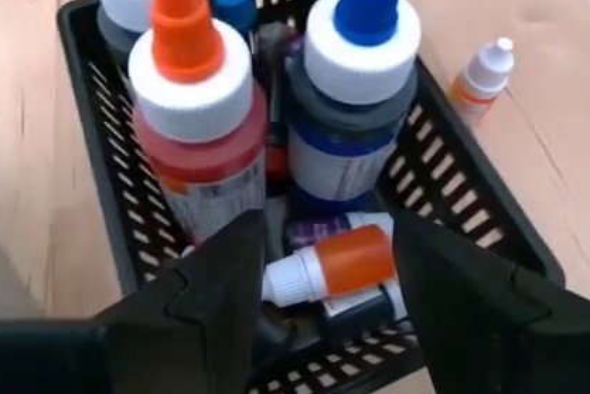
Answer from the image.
Query: After trading the spots of the small bottle near (478,84) and the orange-tipped bottle near (198,122), which way would the small bottle near (478,84) have moved in the picture, right or left? Return JSON.
Result: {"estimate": "left"}
Query: With the camera turning leftward, would whatever is at the centre of the current view leave the shot earlier or later than the small bottle near (478,84)? Return JSON.
Result: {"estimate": "later"}
Query: Consider two statements: the orange-tipped bottle near (198,122) is to the right of the blue-tipped bottle near (353,80), and the orange-tipped bottle near (198,122) is to the left of the blue-tipped bottle near (353,80). Which statement fails, the second claim or the first claim? Return JSON.
Result: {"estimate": "the first claim"}
Query: Suppose the small bottle near (478,84) and the orange-tipped bottle near (198,122) were aligned directly in front of the lens, one behind the other. Which would be hidden, the small bottle near (478,84) or the orange-tipped bottle near (198,122)? Return JSON.
Result: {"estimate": "the small bottle"}
